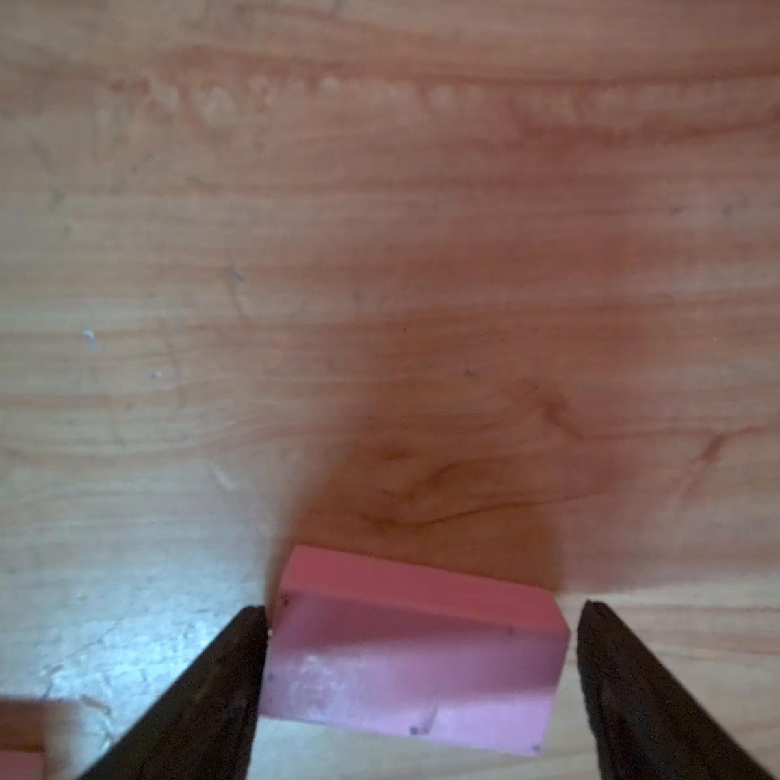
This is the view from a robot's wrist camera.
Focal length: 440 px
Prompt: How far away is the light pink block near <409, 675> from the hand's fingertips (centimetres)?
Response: 1.0 centimetres.

